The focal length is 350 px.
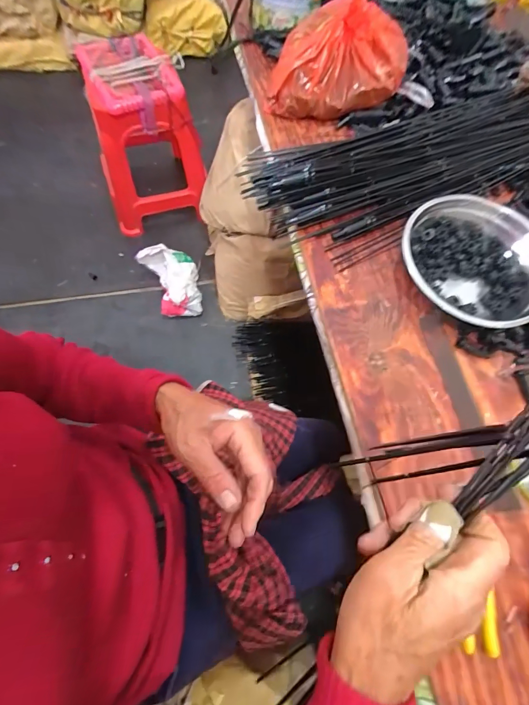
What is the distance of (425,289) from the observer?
1.683 ft

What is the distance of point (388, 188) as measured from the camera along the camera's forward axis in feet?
1.953

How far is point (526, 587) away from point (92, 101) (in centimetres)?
149.6

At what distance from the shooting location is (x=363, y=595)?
0.208 metres

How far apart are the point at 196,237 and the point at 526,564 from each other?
1.463 m

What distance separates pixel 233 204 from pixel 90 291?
2.238 feet

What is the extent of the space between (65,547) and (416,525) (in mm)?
260

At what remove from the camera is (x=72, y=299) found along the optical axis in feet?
4.435

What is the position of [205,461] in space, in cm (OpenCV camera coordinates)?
(-4.9, 9.0, 29.1)

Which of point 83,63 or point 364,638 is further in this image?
point 83,63

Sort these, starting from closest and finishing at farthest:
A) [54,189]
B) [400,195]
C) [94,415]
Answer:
[94,415] → [400,195] → [54,189]

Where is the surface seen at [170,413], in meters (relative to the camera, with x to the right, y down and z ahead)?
(-0.084, 0.055, 0.317)

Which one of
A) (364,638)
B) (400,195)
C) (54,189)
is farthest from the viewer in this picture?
(54,189)

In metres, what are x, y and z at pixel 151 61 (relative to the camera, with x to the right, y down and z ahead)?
(-0.365, -0.943, 1.142)

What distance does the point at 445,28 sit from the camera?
2.657ft

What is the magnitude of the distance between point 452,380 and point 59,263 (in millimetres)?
1476

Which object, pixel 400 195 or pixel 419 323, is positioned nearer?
pixel 419 323

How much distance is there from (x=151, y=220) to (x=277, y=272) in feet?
2.439

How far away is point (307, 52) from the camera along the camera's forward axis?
2.137ft

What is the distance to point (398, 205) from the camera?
0.591 m

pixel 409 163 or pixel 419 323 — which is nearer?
pixel 419 323

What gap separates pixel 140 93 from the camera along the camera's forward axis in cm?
108.2

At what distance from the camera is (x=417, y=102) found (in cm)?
67.1
